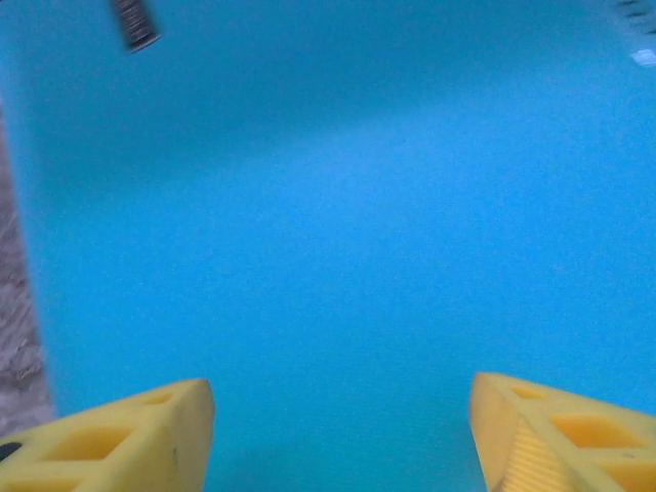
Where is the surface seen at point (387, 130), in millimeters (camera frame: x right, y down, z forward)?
(18, -39, 134)

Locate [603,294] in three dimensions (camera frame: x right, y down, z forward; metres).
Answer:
(0.071, 0.013, 0.105)

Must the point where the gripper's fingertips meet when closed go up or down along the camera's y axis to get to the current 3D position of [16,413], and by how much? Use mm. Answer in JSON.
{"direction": "down", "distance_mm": 114}

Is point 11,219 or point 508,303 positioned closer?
point 508,303

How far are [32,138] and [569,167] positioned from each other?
7.73 inches

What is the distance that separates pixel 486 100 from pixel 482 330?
7.5cm

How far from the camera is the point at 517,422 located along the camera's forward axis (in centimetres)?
7.0

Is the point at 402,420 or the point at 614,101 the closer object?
the point at 402,420

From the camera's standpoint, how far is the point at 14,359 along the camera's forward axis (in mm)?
378

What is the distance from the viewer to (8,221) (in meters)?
0.450

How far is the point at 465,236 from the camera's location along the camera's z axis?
0.391 feet

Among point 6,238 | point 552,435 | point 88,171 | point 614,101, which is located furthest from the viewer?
point 6,238

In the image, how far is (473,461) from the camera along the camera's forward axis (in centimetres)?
9.7

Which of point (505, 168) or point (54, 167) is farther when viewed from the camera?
point (54, 167)

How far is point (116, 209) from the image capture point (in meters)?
0.143

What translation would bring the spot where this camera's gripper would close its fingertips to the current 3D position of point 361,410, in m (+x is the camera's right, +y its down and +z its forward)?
(0.006, 0.008, 0.012)

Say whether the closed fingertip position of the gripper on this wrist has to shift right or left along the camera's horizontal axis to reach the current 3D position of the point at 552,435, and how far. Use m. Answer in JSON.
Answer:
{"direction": "right", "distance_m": 0.033}

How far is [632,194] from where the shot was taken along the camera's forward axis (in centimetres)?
11.3

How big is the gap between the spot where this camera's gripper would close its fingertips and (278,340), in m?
0.030

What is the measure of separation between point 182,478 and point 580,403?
76 millimetres

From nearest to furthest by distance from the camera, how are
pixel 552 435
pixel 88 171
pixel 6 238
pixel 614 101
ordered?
pixel 552 435
pixel 614 101
pixel 88 171
pixel 6 238

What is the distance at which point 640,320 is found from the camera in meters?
0.102

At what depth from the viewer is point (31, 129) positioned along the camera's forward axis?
160 mm

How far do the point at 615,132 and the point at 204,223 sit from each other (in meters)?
0.132

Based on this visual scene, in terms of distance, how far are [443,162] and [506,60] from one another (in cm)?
4.2

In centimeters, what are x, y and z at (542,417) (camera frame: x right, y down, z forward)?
(3.6, 2.9, 6.8)

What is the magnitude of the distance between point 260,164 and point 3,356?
40.3 cm
